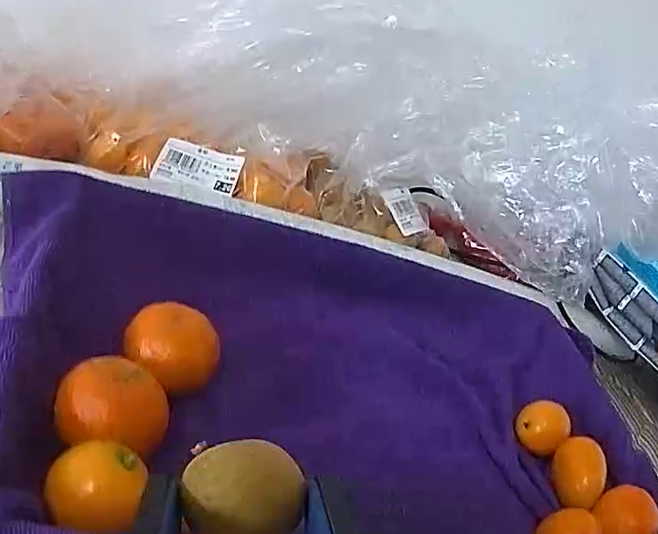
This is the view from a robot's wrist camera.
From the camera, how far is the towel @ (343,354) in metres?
0.291 m

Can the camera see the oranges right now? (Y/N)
Y

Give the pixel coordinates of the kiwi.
(244,496)

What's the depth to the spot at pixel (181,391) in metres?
0.214 m

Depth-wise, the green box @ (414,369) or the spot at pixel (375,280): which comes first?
I'd need a view that shows the green box, and this one doesn't.

